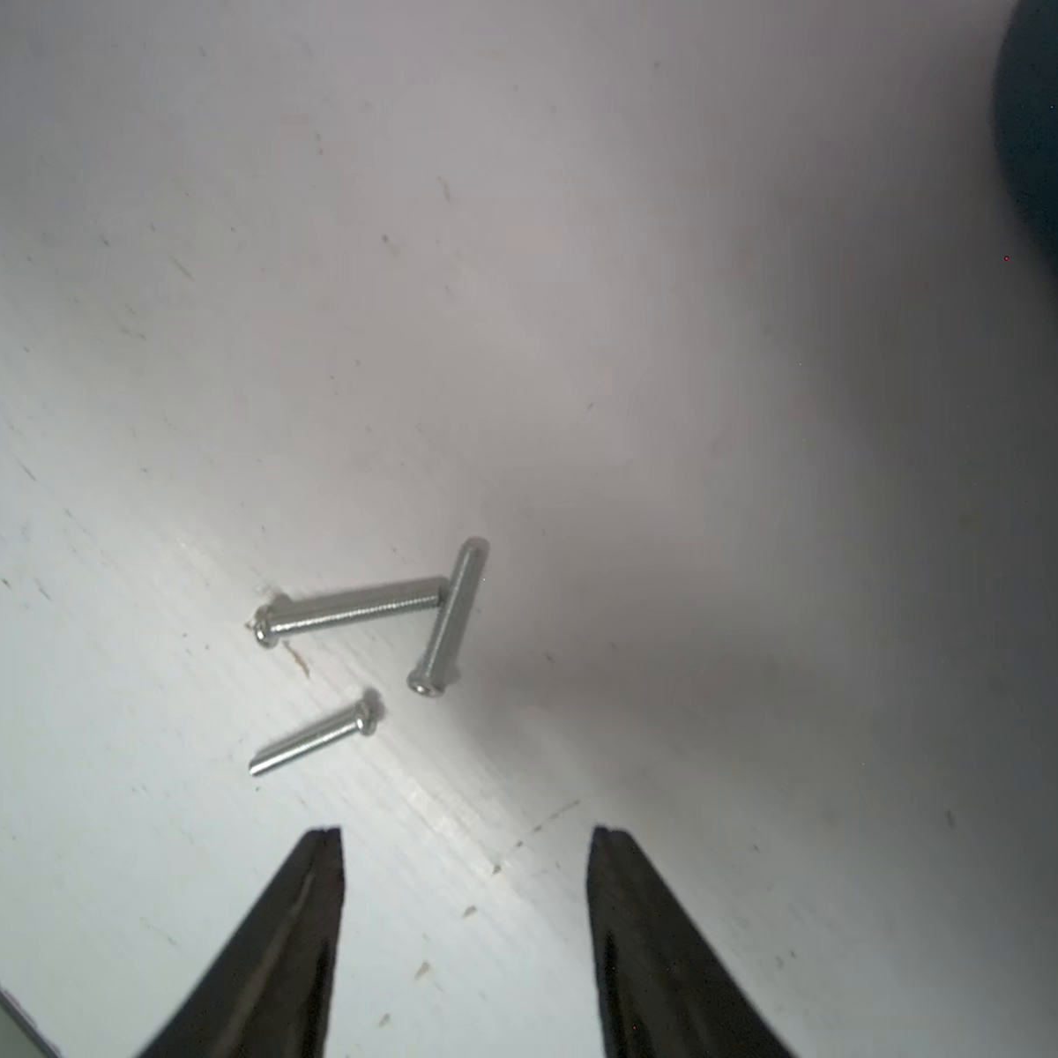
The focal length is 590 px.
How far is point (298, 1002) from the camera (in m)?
0.078
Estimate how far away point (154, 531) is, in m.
0.144
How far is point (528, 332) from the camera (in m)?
0.134
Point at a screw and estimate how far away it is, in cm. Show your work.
Pixel: (358, 718)
Edges: (253, 775), (381, 707)
Apparent span = sqrt((381 - 253)^2 + (775 - 707)^2) = 145 px
True span ≈ 3.5 cm
Depth = focal length * true span / apparent span = 590 * 3.5 / 145 = 14.2 cm
